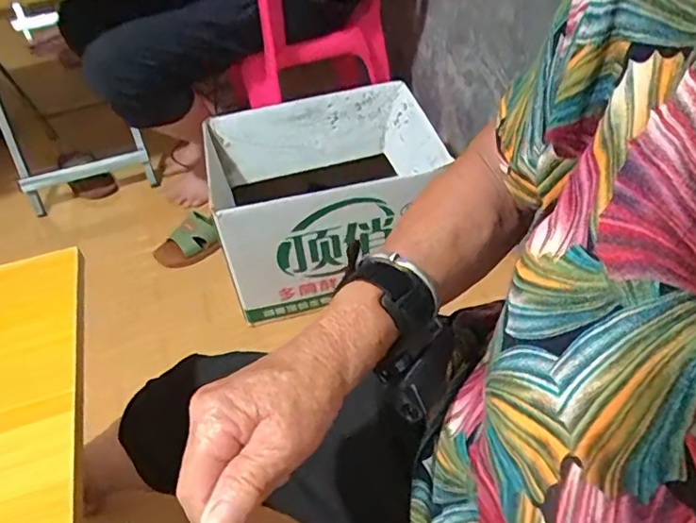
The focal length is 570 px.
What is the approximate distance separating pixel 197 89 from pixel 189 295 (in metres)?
0.407

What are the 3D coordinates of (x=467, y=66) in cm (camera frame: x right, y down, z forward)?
(21.7, -35.5, 103.1)

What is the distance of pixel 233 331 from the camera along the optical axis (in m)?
1.059

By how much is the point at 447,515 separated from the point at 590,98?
0.241m

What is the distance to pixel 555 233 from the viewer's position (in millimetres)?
278

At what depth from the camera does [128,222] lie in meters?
1.190

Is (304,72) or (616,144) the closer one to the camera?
(616,144)

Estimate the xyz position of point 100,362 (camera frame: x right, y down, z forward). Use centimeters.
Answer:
(-42.0, 17.2, 95.9)

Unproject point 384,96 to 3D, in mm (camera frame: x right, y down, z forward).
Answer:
(64, -292, 1003)

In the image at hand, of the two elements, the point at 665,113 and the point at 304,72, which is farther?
the point at 304,72

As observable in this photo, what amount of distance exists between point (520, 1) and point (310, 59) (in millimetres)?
411

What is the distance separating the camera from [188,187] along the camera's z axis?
4.086 feet

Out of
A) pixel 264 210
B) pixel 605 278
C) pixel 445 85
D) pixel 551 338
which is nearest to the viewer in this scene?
pixel 605 278

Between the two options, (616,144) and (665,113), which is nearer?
(665,113)

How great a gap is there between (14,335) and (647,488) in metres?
0.397

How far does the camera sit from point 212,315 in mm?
1036

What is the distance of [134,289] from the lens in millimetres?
1071

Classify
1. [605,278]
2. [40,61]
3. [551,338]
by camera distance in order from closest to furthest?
[605,278]
[551,338]
[40,61]

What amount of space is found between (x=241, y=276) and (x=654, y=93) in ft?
2.416

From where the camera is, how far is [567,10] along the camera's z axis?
280 millimetres

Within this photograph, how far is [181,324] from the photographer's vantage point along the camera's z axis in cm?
101.4

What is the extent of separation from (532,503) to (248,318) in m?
0.769

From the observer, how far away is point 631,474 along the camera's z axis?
0.210 m
